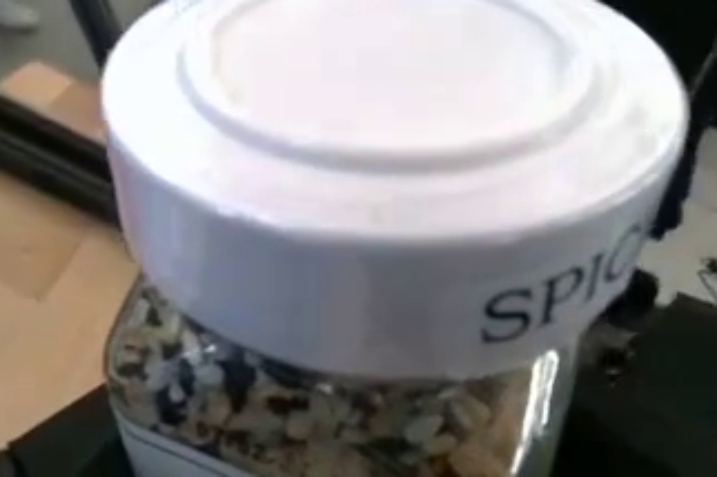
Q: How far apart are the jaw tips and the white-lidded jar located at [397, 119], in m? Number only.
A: 0.062
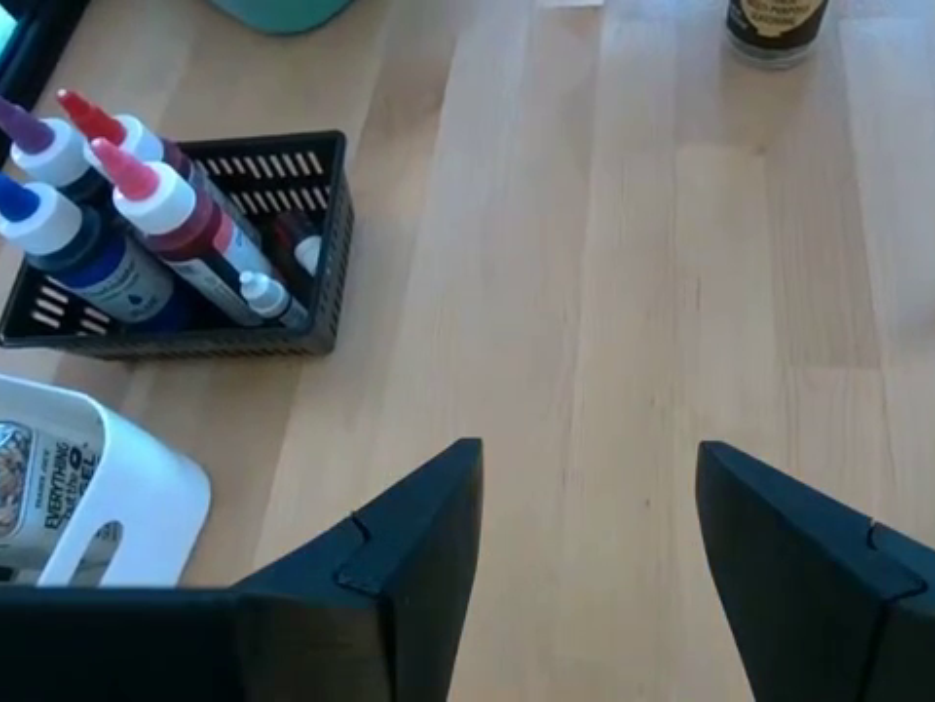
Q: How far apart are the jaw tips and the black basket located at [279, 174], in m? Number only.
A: 0.287
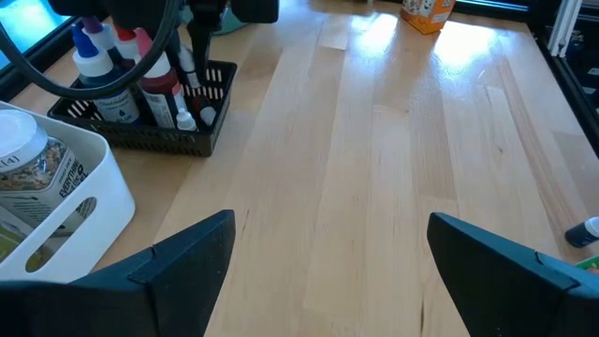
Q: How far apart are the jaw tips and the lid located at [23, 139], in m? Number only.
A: 0.205
